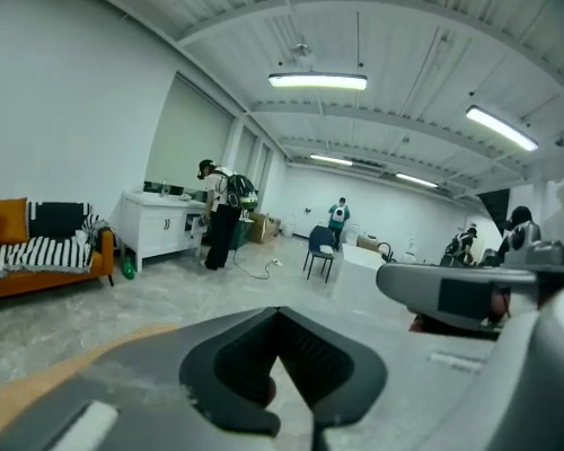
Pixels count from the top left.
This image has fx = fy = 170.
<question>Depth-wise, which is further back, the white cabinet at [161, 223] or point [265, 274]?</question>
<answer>Point [265, 274].</answer>
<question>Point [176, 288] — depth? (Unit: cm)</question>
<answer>138.5 cm.</answer>
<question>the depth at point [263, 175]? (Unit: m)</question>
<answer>4.409 m.</answer>
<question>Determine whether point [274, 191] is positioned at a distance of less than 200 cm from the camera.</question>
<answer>No.</answer>
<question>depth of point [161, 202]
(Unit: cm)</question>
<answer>147.1 cm.</answer>
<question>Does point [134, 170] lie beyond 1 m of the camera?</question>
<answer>Yes.</answer>
